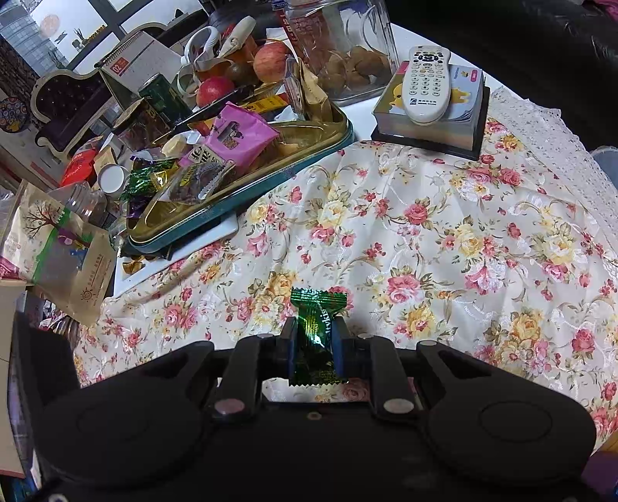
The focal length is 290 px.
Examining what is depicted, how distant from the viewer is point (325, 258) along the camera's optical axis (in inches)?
10.32

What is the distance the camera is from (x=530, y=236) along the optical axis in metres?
0.206

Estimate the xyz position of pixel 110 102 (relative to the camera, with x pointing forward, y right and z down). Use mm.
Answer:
(1489, -1508, -1107)

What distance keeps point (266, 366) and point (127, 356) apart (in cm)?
32.5

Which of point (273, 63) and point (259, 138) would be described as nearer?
point (259, 138)

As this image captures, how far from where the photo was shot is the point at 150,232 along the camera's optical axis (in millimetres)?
290

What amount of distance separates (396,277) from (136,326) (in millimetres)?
323

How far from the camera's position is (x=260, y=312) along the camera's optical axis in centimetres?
26.4

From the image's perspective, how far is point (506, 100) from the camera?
0.891ft

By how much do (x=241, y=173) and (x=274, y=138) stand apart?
5.3 centimetres

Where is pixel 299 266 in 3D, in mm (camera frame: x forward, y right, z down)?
(273, -16, 12)

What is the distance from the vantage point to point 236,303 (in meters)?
0.280

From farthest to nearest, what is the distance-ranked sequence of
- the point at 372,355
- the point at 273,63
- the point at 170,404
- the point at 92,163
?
the point at 92,163 > the point at 273,63 > the point at 372,355 > the point at 170,404

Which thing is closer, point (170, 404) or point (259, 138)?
point (170, 404)

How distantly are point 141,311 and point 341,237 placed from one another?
0.895 ft

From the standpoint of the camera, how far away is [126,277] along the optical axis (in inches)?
13.59

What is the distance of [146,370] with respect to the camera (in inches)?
2.67

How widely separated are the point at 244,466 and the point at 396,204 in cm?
25.6

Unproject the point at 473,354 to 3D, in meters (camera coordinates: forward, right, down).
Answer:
(0.187, 0.120, 0.077)

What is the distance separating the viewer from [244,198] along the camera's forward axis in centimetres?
29.8

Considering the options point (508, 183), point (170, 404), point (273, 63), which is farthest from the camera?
point (273, 63)

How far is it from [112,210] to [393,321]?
470 millimetres

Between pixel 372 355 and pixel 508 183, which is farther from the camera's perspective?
pixel 508 183
